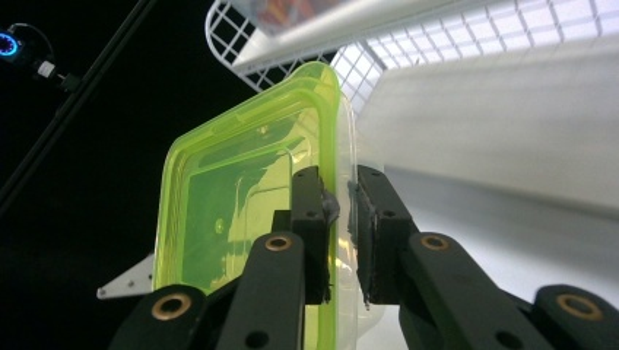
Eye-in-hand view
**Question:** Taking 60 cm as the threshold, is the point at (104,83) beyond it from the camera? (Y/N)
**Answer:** Y

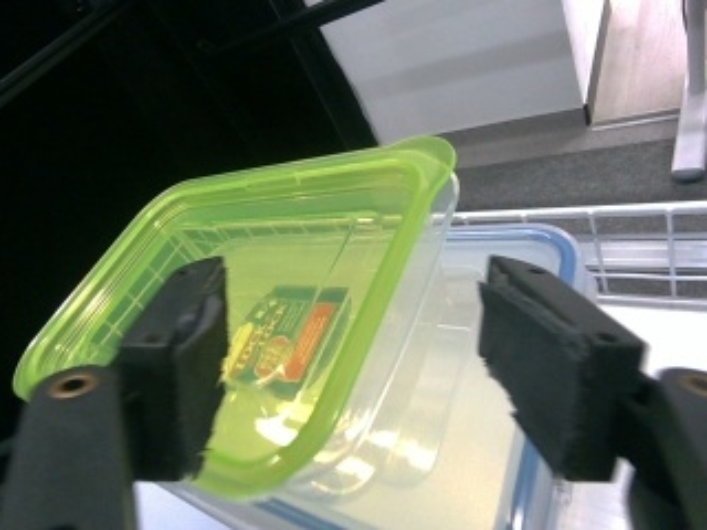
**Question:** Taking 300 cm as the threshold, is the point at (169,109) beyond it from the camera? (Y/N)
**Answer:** N

